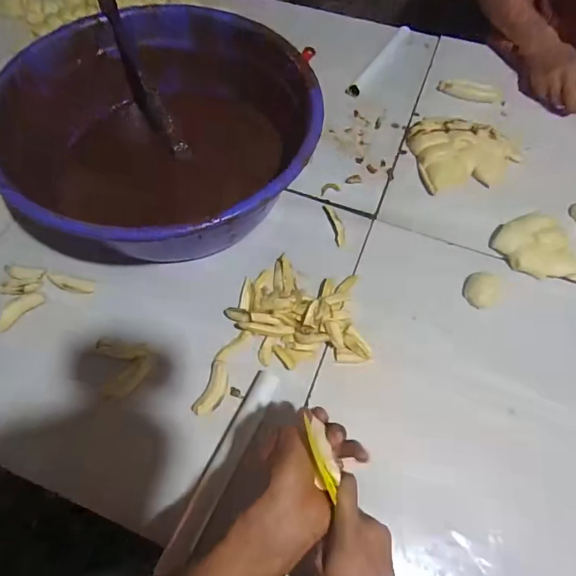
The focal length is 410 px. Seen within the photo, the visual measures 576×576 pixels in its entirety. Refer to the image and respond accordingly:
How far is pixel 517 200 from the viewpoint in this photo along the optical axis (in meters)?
0.633

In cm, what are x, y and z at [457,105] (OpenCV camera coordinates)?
(30.6, -32.9, 74.2)

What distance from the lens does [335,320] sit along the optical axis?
20.62 inches

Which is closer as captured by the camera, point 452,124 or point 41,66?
point 41,66

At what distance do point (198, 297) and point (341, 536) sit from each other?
49.8 centimetres

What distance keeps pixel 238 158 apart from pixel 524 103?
537mm

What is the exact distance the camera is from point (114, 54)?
2.097 feet

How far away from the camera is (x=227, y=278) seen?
2.499ft

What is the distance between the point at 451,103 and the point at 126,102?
567mm

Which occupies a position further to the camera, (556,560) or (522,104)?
(522,104)

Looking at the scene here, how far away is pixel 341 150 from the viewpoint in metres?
0.692

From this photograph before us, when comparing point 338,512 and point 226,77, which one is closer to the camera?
point 338,512

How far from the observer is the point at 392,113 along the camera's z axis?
734 millimetres

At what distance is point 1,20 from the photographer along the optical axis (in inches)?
34.07

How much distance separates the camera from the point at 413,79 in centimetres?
77.0

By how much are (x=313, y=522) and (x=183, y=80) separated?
0.640 m

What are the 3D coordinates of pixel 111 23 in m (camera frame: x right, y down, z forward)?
(-0.265, -0.397, 0.618)

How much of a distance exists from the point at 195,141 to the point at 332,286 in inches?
13.95

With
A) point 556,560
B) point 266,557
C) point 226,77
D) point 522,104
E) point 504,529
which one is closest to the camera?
point 266,557

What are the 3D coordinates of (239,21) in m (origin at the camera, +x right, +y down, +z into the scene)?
(-0.073, -0.399, 0.615)

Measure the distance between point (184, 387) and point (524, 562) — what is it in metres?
0.570

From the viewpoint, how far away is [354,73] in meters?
0.779

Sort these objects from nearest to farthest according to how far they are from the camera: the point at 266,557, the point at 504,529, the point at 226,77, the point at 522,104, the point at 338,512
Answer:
the point at 266,557 → the point at 338,512 → the point at 504,529 → the point at 226,77 → the point at 522,104
